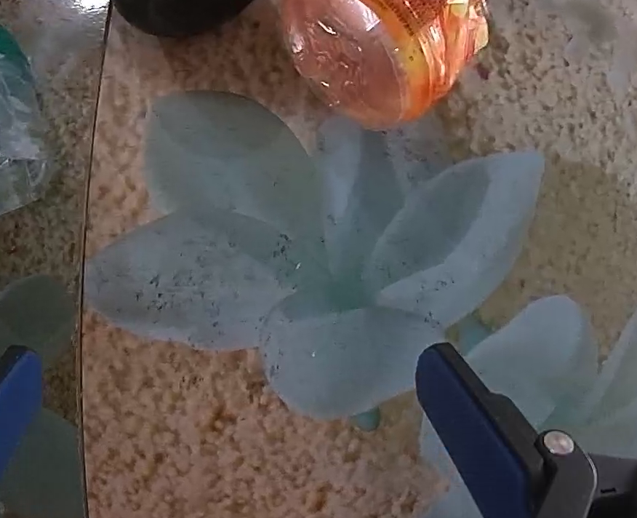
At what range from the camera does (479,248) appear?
6.99 inches

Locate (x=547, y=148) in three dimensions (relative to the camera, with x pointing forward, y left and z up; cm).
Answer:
(18.0, -10.7, 4.6)

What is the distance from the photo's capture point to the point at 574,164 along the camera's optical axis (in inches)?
7.09

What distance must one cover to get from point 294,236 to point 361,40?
0.081 m

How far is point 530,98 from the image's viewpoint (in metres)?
0.182

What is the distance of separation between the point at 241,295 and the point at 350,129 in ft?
0.266

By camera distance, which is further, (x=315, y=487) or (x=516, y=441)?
(x=315, y=487)

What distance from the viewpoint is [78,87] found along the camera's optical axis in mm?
182

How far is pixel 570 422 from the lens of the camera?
0.566 feet

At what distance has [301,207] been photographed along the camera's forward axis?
178 mm

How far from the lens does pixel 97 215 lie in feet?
0.584

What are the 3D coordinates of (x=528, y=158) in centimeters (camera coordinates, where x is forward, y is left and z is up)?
(18.0, -9.5, 4.1)

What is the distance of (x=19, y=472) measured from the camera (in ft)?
0.555

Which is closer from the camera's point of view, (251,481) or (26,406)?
(26,406)

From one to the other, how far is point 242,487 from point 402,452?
0.222 feet

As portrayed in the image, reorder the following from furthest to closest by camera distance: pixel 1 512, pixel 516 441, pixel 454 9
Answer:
pixel 1 512, pixel 454 9, pixel 516 441

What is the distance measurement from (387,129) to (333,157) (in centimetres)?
2.6

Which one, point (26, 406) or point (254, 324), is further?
point (254, 324)

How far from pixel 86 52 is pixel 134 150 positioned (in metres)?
0.066

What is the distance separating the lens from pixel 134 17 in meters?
0.147

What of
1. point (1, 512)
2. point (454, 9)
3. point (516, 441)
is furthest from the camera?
point (1, 512)

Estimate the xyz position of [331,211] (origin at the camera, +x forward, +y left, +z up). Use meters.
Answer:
(0.178, -0.005, 0.019)

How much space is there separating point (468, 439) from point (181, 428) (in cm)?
12.5
